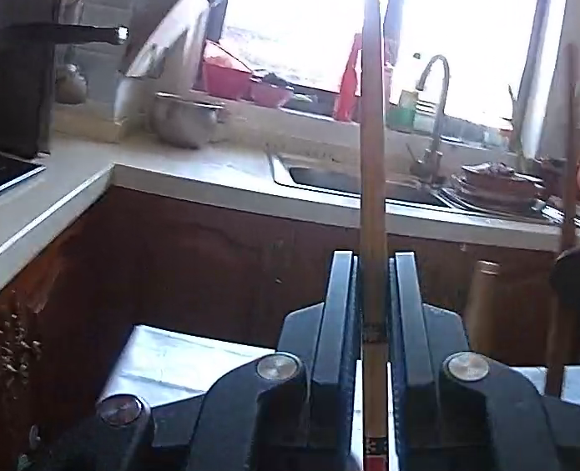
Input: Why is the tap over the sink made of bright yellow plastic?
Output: It isn't; the tap is silvery and looks metallic.
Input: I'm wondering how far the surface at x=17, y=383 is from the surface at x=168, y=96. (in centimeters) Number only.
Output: 83.7
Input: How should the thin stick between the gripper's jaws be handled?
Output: Hold it firmly but gently, and move slowly so its ends don't knock into anything.
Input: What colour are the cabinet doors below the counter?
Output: Dark reddish brown
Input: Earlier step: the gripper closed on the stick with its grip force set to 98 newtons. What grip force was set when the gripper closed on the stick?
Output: The grip force was set to 98 newtons.
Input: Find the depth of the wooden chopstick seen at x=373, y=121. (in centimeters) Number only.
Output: 12.8
